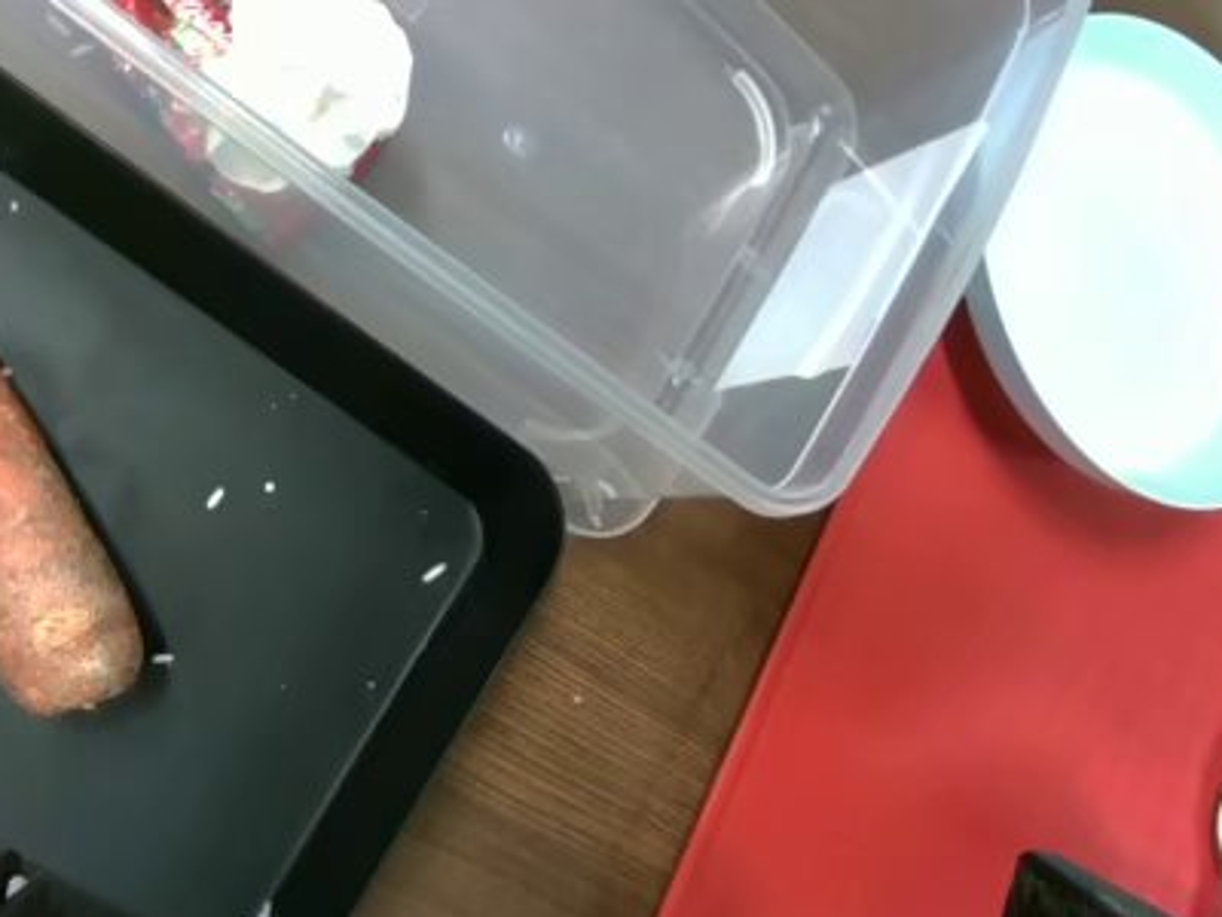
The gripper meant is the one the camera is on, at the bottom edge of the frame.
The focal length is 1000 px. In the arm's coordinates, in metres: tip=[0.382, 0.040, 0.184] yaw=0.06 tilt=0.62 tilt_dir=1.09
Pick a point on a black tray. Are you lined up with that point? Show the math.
Black tray: pixel (343, 701)
Where the gripper would land, going straight down: (281, 712)
Error right in the image ≈ 0.017 m
Error up in the image ≈ 0.002 m
Image right, in the arm's axes = (cos(yaw), sin(yaw)) = (cos(0.06), sin(0.06)) = (0.998, 0.060)
Image up, in the arm's axes = (-sin(yaw), cos(yaw)) = (-0.060, 0.998)
Move = error right × image right + error up × image up = 0.017 × (0.998, 0.060) + 0.002 × (-0.060, 0.998) = (0.017, 0.003) m
Target = tip + move = (0.382, 0.040) + (0.017, 0.003) = (0.399, 0.043) m
Length of the move = √(0.017² + 0.003²) = 0.017 m
Lined up (within 0.02 m)? 0.017 < 0.02, so yes
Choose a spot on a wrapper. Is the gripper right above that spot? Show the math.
Wrapper: pixel (282, 56)
Where the gripper would land, going straight down: (281, 712)
Error right in the image ≈ -0.010 m
Error up in the image ≈ 0.160 m
Image right, in the arm's axes = (cos(yaw), sin(yaw)) = (cos(0.06), sin(0.06)) = (0.998, 0.060)
Image up, in the arm's axes = (-sin(yaw), cos(yaw)) = (-0.060, 0.998)
Move = error right × image right + error up × image up = -0.010 × (0.998, 0.060) + 0.160 × (-0.060, 0.998) = (-0.020, 0.159) m
Target = tip + move = (0.382, 0.040) + (-0.020, 0.159) = (0.362, 0.199) m
Length of the move = √((-0.020)² + 0.159²) = 0.160 m
Lined up (within 0.02 m)? 0.160 ≥ 0.02, so no
